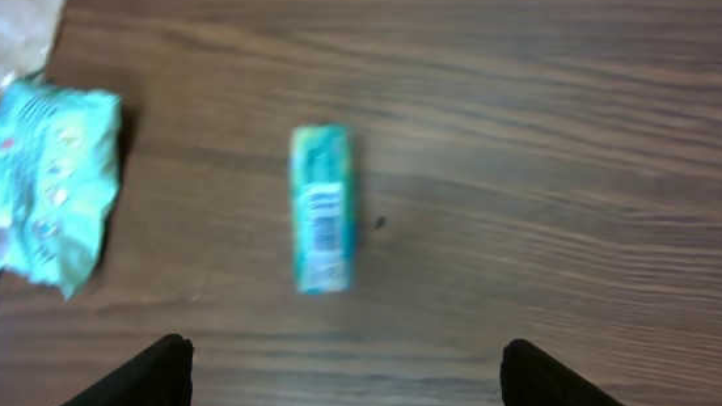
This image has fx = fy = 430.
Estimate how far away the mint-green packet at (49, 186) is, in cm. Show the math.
Actual span ~ 11.3 cm
Edge pixels: (36, 283), (63, 88)
Span in pixels = sqrt((63 - 36)**2 + (283 - 88)**2) = 197 px
Depth = focal length * actual span / span in pixels = 430 * 11.3 / 197 = 24.7 cm
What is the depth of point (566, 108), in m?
0.222
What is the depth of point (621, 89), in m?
0.218
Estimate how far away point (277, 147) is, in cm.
24.3
